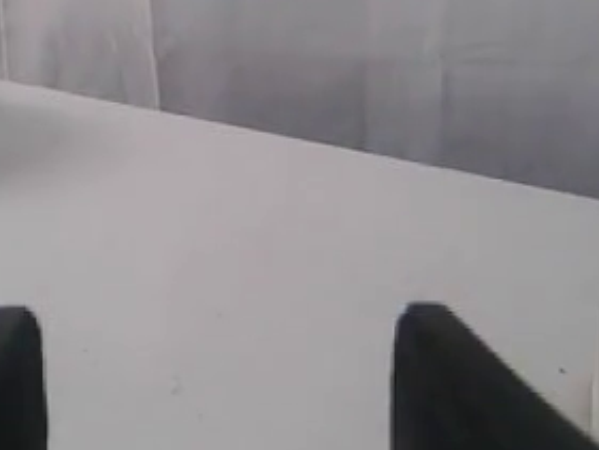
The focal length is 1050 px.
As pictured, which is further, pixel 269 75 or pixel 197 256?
pixel 269 75

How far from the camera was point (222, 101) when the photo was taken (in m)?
0.919

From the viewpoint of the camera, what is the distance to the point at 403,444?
0.120m

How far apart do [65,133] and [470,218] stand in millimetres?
327

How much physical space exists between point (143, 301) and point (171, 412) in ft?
0.324

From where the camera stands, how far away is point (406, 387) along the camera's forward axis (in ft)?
0.386

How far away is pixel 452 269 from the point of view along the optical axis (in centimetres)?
68.1

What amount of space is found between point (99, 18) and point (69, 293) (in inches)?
13.72

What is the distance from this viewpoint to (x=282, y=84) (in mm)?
889

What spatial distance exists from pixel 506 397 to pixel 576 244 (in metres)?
0.630

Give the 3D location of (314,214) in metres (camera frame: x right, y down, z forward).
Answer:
(0.010, -0.008, 0.734)

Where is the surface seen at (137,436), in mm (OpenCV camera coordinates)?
(-84, 108, 552)

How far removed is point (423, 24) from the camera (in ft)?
2.685

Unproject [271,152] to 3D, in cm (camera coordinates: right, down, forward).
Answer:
(-2.1, -5.6, 80.9)

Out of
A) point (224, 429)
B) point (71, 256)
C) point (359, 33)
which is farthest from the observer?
point (359, 33)

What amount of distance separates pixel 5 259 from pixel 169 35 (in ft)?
0.988

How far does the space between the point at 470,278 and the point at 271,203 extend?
0.491ft

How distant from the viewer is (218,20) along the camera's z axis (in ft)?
2.880

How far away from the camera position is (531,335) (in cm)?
62.9

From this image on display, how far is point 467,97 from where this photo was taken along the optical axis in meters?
0.838

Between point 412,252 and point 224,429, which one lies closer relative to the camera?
point 224,429

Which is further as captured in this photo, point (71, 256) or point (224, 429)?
point (71, 256)

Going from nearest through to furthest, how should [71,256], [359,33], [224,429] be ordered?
[224,429] < [71,256] < [359,33]
